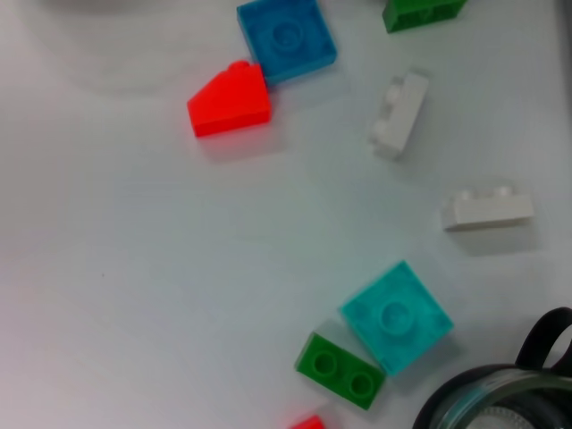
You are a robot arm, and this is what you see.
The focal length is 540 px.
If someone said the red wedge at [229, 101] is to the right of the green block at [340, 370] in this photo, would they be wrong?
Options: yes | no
yes
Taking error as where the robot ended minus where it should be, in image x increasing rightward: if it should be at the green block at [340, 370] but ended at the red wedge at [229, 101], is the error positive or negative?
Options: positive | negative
negative
